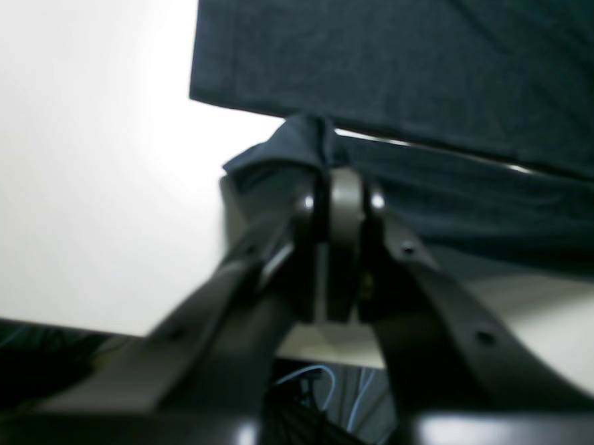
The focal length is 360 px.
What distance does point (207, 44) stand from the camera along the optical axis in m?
0.194

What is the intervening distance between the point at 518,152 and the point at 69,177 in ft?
0.804

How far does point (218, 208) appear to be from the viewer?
170 millimetres

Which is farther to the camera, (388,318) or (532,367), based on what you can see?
(388,318)

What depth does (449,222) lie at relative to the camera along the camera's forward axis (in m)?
0.193

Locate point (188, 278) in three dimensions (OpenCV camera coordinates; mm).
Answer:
(-45, 24, 157)

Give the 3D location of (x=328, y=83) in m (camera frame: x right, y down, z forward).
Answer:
(0.018, -0.078, 0.204)

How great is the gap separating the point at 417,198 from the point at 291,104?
3.32 inches

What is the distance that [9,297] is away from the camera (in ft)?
0.468

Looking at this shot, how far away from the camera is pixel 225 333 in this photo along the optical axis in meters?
0.069

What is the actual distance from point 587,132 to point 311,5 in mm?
214

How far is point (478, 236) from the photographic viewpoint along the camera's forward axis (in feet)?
0.633

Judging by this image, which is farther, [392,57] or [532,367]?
[392,57]

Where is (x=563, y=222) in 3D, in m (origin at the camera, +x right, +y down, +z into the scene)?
(0.167, 0.000, 0.212)

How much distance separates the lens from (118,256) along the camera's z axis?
0.508 ft

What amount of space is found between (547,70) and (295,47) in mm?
193

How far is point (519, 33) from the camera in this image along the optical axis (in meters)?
0.256

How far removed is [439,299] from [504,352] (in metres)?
0.016

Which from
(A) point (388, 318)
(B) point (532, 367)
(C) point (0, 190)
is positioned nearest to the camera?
(B) point (532, 367)

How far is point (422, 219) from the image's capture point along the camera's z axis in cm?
18.6

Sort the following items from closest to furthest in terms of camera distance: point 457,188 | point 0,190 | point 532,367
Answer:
point 532,367
point 0,190
point 457,188

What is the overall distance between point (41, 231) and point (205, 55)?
0.111m

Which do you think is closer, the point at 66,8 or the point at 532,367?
the point at 532,367
